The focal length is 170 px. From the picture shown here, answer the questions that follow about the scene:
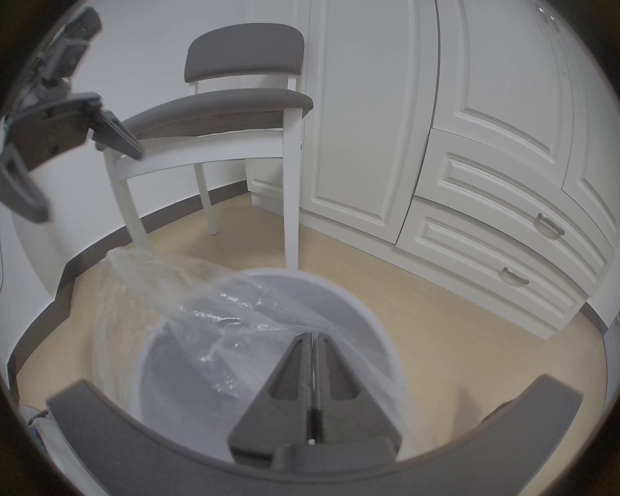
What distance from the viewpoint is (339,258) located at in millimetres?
584

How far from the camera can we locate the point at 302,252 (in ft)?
1.995

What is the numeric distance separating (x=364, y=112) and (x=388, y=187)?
0.229 meters

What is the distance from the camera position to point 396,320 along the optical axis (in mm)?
391

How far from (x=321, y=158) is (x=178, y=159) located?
45.4cm

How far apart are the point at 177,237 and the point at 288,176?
0.712 meters

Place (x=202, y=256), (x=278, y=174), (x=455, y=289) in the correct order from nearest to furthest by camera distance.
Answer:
(x=455, y=289) → (x=202, y=256) → (x=278, y=174)

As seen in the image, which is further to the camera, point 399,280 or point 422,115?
point 399,280

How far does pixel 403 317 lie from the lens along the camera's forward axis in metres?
0.396

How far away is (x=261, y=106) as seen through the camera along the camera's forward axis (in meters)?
0.162

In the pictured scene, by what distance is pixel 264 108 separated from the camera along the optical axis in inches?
6.54

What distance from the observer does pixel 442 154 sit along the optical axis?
12.10 inches

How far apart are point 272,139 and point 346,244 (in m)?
0.506

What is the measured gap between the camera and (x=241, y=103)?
0.155m

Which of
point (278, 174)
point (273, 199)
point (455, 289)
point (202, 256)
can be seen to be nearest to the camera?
point (455, 289)

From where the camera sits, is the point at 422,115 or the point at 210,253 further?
the point at 210,253

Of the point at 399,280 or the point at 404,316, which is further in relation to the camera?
the point at 399,280

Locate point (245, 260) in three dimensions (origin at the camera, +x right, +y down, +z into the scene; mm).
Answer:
(-222, 42, 556)

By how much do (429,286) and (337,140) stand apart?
0.562m

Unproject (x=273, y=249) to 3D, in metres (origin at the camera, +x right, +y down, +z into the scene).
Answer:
(-0.134, 0.004, 0.611)

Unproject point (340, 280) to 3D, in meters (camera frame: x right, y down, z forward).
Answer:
(0.094, 0.098, 0.503)

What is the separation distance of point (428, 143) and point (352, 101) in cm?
24.2

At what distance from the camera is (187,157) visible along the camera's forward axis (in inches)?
7.58
